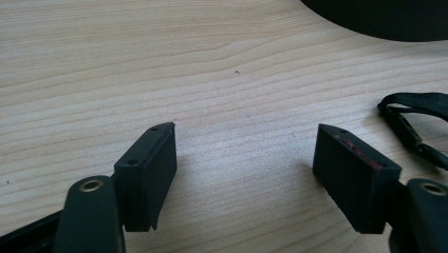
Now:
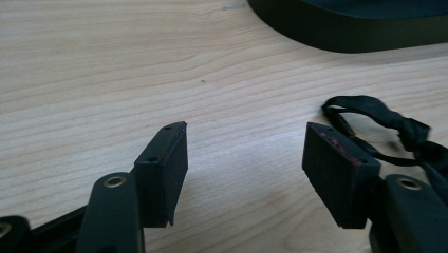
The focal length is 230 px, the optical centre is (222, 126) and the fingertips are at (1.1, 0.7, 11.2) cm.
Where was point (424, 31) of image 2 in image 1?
out of view
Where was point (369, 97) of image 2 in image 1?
[444, 94]
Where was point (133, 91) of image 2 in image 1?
[161, 81]
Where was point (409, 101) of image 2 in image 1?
out of view
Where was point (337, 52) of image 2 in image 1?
[396, 40]
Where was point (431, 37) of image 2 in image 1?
out of view
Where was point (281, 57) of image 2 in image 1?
[328, 46]
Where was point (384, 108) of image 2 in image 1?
out of view
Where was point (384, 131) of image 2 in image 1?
out of view
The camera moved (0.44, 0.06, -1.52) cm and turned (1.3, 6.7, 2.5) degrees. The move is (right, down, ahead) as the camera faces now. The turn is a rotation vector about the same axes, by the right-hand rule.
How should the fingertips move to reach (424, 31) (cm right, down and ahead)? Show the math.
In image 1: out of view, so can't triangulate
Estimated depth ≈ 17.4 cm
Right of the camera ≈ 15.4 cm
Down from the camera ≈ -7.3 cm
Offset = (right, down, depth) - fingertips = (15.4, -7.3, 17.4) - (1.1, 0.7, 11.2) = (14.3, -8.0, 6.2) cm
Is that point where the fingertips would close? no
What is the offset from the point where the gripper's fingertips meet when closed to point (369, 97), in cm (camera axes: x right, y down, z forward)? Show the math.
In image 1: (444, 94)
Lens distortion: small
With the camera's turn undone = (444, 94) rotated by (-1.3, -6.7, -2.5) degrees = (395, 94)
Disparity in x = 395 - 369 = 26 px
Pixels from centre = 395 - 222 = 173 px
Depth = (focal length × move right - pixels from centre × move ahead) / disparity = (230 × 0.44 - 173 × (-1.52)) / 26 = (101.2 - (-262.96)) / 26 = 364.16 / 26 = 14.0 cm
Right of the camera = (x - centre x) × depth / focal length = (369 - 222) × 14.0 / 230 = 8.9 cm
Down from the camera = (y - centre y) × depth / focal length = (97 - 126) × 14.0 / 230 = -1.8 cm
Offset = (right, down, depth) - fingertips = (8.9, -1.8, 14.0) - (1.1, 0.7, 11.2) = (7.8, -2.5, 2.8) cm
Is that point where the fingertips would close? no
